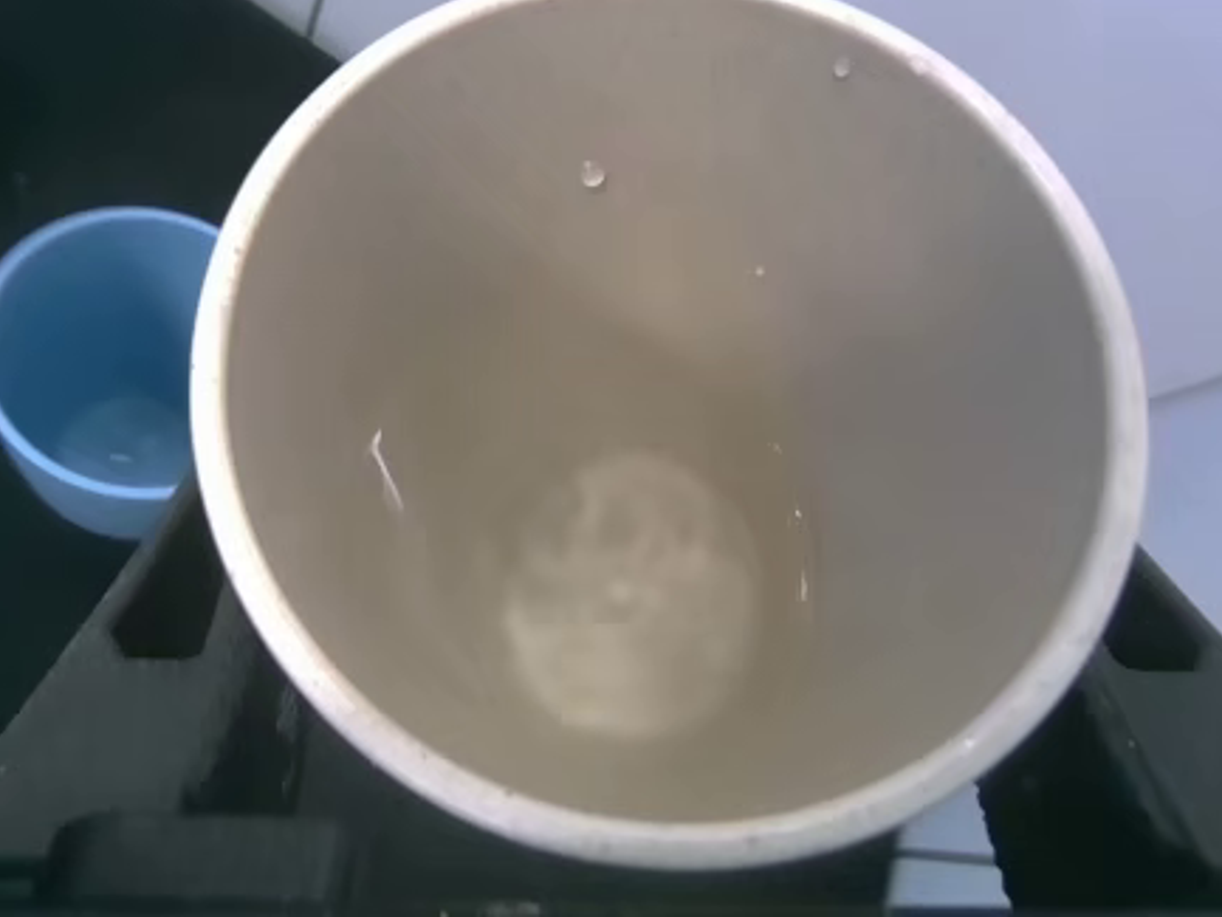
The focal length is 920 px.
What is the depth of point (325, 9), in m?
0.399
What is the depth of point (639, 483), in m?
0.141
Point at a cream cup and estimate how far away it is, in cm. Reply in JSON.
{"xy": [664, 410], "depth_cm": 13.5}
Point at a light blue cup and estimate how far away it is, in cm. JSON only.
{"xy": [97, 410], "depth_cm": 30.9}
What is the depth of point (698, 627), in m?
0.133
